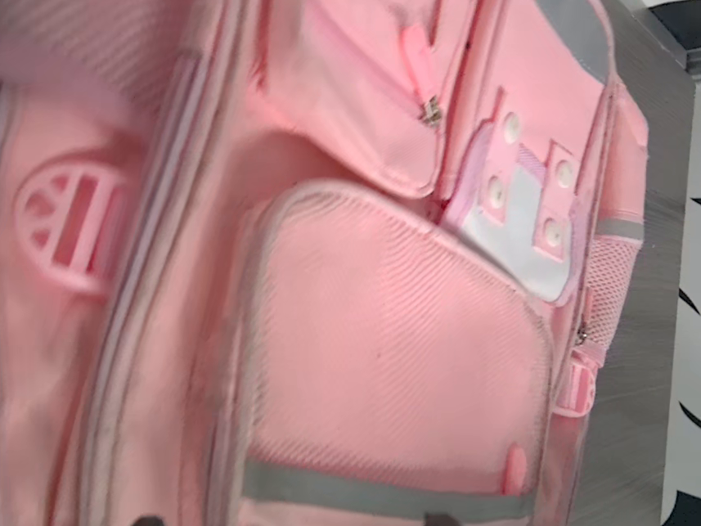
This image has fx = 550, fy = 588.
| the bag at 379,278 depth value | 20.1 cm |
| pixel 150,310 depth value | 13.9 cm |
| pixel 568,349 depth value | 32.8 cm |
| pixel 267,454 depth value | 16.4 cm |
